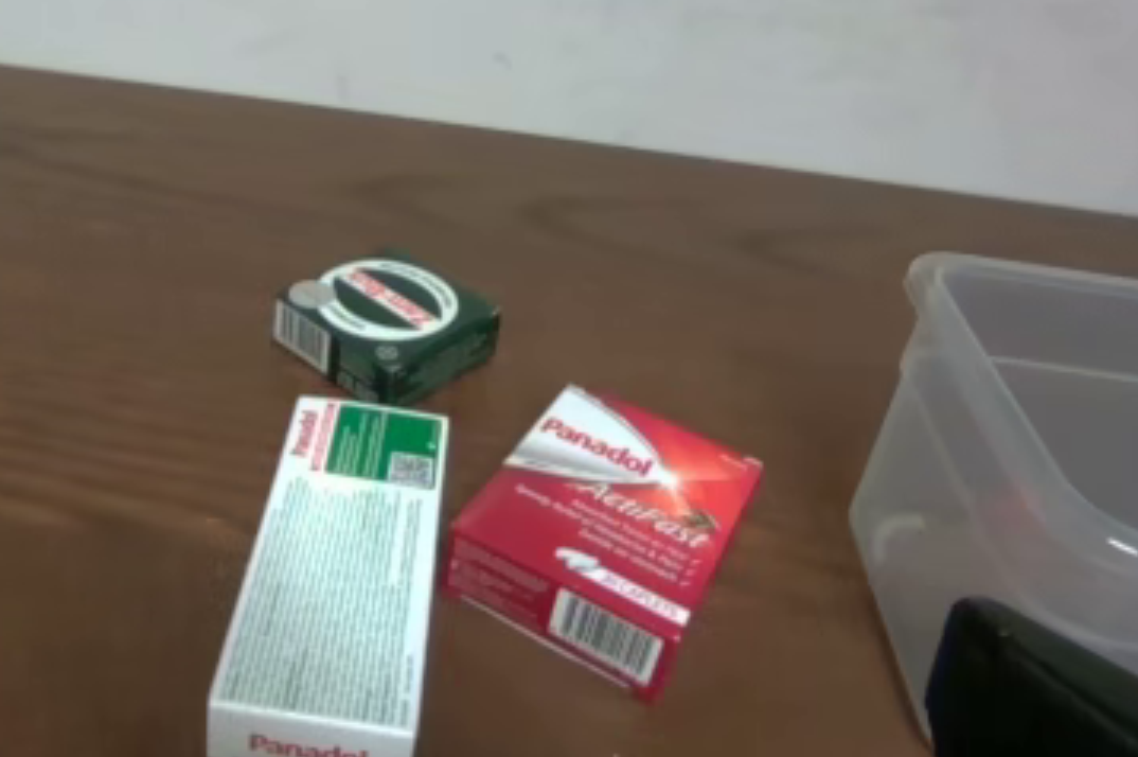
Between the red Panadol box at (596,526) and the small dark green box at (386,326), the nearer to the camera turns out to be the red Panadol box.
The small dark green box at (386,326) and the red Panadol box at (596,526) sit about 11.7 cm from each other.
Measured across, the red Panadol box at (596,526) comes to 6.8 cm.
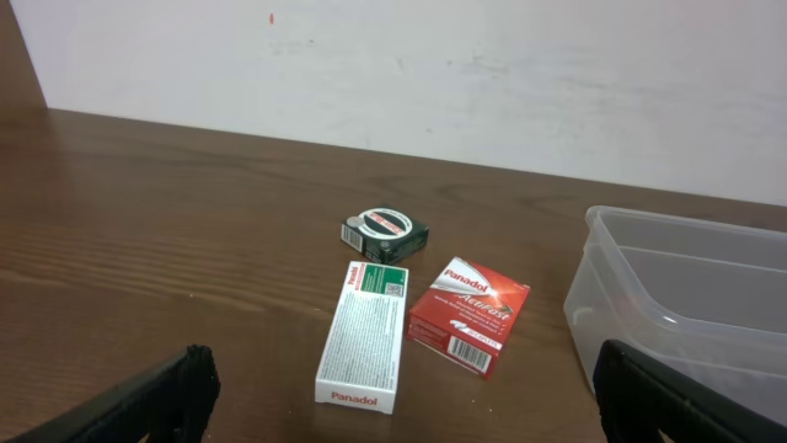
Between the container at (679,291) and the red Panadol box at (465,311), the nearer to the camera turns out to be the red Panadol box.
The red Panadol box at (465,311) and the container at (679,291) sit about 20.7 cm from each other.
